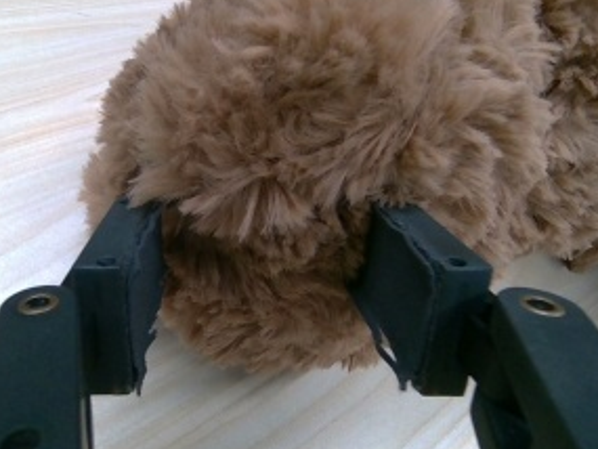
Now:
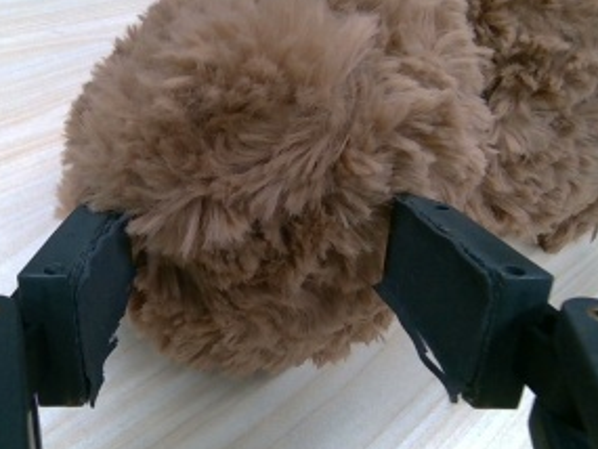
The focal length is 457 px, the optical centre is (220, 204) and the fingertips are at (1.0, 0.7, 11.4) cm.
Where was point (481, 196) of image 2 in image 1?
[526, 204]
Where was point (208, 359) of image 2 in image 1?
[237, 354]
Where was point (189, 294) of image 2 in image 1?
[229, 282]
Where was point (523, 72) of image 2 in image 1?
[583, 76]
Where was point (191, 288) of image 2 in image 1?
[232, 275]
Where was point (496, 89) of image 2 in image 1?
[552, 92]
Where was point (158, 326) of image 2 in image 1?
[190, 314]
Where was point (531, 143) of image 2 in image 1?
[584, 152]
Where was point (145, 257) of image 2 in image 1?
[183, 241]
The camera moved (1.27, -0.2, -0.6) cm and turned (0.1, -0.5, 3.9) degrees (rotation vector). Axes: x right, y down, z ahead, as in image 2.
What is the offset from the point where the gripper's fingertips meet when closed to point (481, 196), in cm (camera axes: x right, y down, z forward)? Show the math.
Match in image 1: (526, 204)
Lens distortion: small
Without the rotation = (526, 204) rotated by (-0.1, 0.5, -3.9) degrees = (531, 184)
Parallax in x = 531 − 481 = 50 px
Pixels from centre = 531 − 220 = 311 px
Depth = (focal length × move right − pixels from centre × move ahead) / parallax = (457 × 1.27 − 311 × (-0.6)) / 50 = (580.39 − (-186.6)) / 50 = 766.99 / 50 = 15.3 cm
Right of the camera = (x − centre x) × depth / focal length = (481 − 220) × 15.3 / 457 = 8.7 cm
Down from the camera = (y − centre y) × depth / focal length = (196 − 204) × 15.3 / 457 = -0.3 cm
Offset = (right, down, depth) − fingertips = (8.7, -0.3, 15.3) − (1.0, 0.7, 11.4) = (7.7, -1.0, 3.9) cm
Would closing now pinch that exact spot? no
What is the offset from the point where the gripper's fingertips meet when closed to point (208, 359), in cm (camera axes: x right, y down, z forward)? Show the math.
Match in image 1: (237, 354)
Lens distortion: small
Without the rotation = (237, 354) rotated by (-0.1, 0.5, -3.9) degrees = (251, 353)
Parallax in x = 251 − 208 = 43 px
Pixels from centre = 251 − 220 = 31 px
Depth = (focal length × move right − pixels from centre × move ahead) / parallax = (457 × 1.27 − 31 × (-0.6)) / 43 = (580.39 − (-18.6)) / 43 = 598.99 / 43 = 13.9 cm
Right of the camera = (x − centre x) × depth / focal length = (208 − 220) × 13.9 / 457 = -0.4 cm
Down from the camera = (y − centre y) × depth / focal length = (359 − 204) × 13.9 / 457 = 4.7 cm
Offset = (right, down, depth) − fingertips = (-0.4, 4.7, 13.9) − (1.0, 0.7, 11.4) = (-1.4, 4.0, 2.5) cm
Would closing now pinch that exact spot? no
